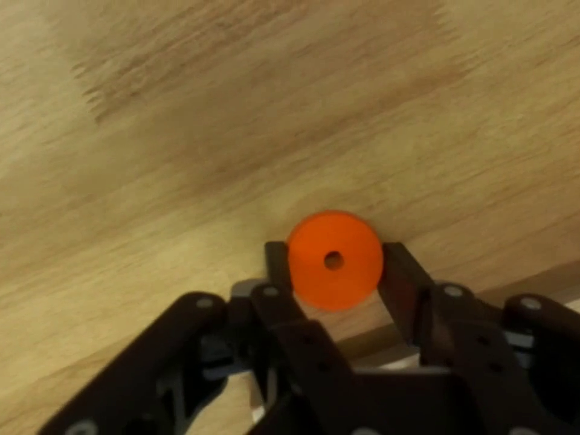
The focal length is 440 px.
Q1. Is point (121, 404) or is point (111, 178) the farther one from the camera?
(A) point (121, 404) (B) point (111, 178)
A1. (B) point (111, 178)

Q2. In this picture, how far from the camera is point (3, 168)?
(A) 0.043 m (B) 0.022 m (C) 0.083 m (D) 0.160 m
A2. (D) 0.160 m

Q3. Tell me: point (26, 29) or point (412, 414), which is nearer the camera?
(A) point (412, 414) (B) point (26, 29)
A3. (A) point (412, 414)

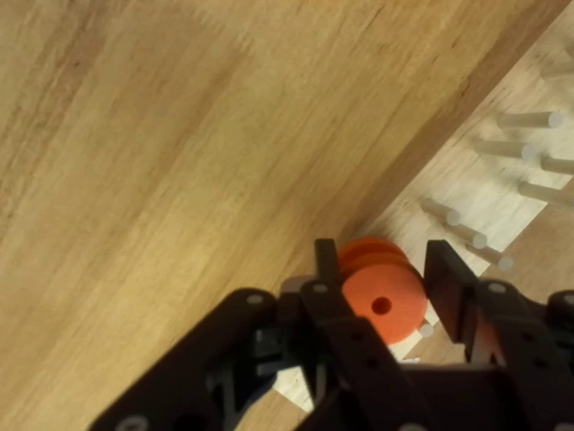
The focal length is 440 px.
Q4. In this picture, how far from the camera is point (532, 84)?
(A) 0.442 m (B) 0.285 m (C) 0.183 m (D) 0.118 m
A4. (C) 0.183 m

